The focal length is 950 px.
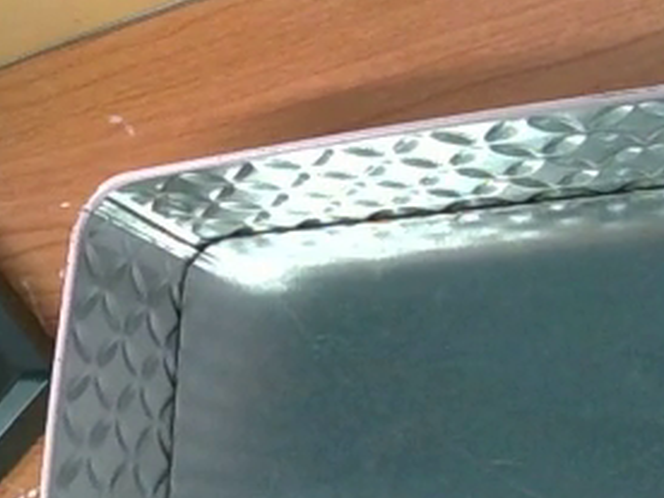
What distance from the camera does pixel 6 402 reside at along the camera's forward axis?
8.98 inches

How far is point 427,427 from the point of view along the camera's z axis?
0.658 feet

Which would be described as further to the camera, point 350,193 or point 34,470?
point 34,470

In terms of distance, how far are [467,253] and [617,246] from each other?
30 millimetres

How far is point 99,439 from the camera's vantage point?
0.194 metres

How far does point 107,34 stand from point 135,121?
0.108ft

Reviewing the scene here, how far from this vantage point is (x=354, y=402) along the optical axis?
20.8 centimetres

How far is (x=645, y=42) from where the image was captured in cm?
21.0

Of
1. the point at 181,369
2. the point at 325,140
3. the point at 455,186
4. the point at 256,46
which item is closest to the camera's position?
the point at 325,140

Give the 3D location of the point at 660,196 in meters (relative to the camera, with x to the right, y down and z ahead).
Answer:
(0.064, -0.010, 0.196)

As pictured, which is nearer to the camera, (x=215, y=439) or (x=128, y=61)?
(x=215, y=439)

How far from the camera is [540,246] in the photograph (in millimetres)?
202

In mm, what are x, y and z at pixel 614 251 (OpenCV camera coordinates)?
(56, 1, 196)

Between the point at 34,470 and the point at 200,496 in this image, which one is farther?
the point at 34,470

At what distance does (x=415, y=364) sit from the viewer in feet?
0.673

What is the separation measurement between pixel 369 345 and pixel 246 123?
70 millimetres

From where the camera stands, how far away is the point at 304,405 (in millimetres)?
212

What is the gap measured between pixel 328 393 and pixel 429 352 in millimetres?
24

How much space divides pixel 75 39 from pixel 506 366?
159 millimetres

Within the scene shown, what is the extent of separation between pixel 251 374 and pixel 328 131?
62 mm

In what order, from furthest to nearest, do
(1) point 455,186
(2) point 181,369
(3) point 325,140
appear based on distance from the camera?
(2) point 181,369 → (1) point 455,186 → (3) point 325,140

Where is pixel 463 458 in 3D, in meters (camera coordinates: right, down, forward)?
(0.026, 0.043, 0.196)

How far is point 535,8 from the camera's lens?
0.729ft
